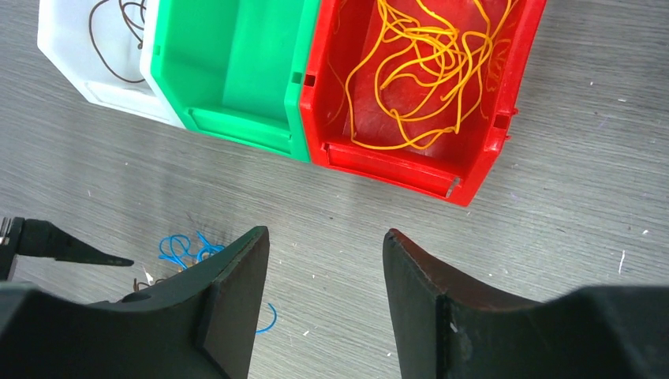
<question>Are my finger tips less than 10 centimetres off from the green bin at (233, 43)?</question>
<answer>No</answer>
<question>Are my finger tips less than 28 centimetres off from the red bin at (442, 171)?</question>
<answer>Yes</answer>
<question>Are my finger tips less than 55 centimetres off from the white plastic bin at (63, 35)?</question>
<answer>Yes</answer>
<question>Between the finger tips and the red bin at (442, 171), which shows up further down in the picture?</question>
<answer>The finger tips</answer>
